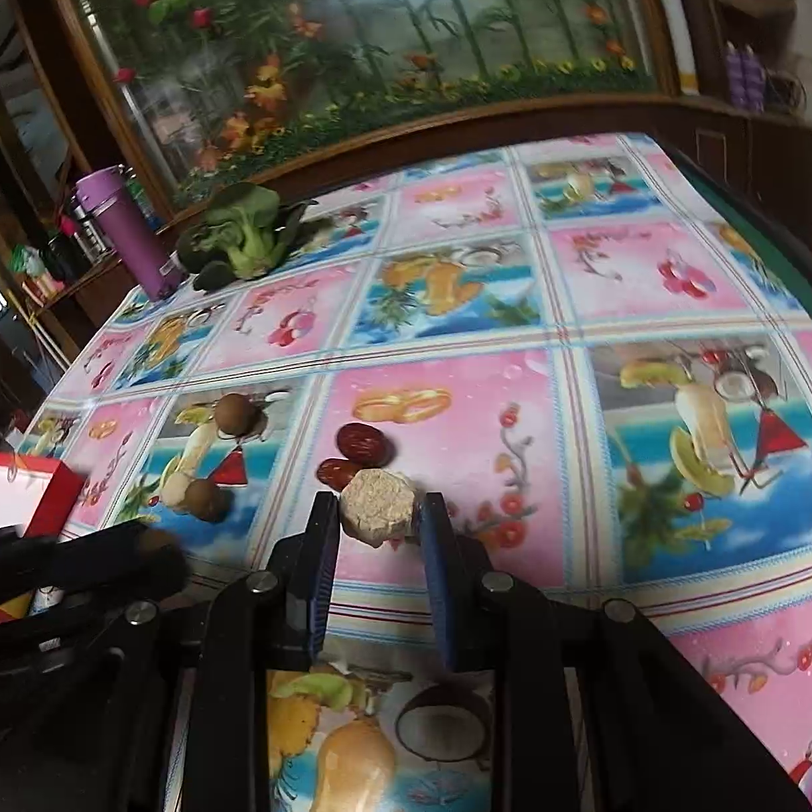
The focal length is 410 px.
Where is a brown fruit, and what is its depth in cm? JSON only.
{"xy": [359, 442], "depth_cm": 17.9}
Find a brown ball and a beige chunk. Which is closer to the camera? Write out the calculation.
Brown ball: pixel (234, 412), depth ≈ 22.3 cm
Beige chunk: pixel (377, 501), depth ≈ 11.3 cm
Comparison: 11.3 < 22.3
Closer to the camera: beige chunk
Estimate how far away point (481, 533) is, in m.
0.146
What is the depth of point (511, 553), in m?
0.136
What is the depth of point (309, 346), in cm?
27.2
